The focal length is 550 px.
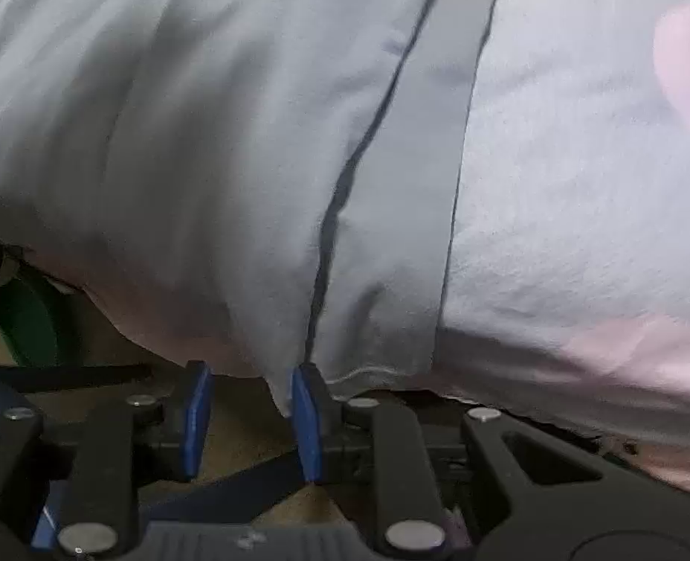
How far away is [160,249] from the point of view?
24.0 cm

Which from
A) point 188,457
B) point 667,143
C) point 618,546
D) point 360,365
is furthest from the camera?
point 360,365

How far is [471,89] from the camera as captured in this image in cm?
21.5

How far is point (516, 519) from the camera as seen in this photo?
6.1cm

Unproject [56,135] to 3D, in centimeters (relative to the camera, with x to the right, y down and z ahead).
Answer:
(-14.1, -7.1, 24.0)

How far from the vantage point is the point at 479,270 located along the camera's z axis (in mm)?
214

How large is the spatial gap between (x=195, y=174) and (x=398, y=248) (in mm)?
89

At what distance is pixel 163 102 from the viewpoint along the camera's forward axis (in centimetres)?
22.8

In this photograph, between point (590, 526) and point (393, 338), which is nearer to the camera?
point (590, 526)

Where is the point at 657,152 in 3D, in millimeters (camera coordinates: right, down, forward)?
(132, -49, 201)

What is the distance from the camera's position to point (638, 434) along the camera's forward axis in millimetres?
254

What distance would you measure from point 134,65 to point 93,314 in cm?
60.3

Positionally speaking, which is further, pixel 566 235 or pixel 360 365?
pixel 360 365

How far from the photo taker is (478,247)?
21.3 centimetres

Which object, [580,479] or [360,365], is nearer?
[580,479]

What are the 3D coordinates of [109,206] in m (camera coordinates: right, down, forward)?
(-0.109, -0.034, 0.242)

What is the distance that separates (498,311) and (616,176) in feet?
0.239

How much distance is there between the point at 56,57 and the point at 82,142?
2.10 inches

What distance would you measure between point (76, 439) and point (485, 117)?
0.189m

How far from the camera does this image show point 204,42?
0.229 metres

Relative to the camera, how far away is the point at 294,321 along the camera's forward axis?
231 millimetres

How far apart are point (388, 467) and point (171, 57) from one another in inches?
8.56

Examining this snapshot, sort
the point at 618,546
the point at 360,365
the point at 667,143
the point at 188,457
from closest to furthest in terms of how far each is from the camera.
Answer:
the point at 618,546 → the point at 188,457 → the point at 667,143 → the point at 360,365
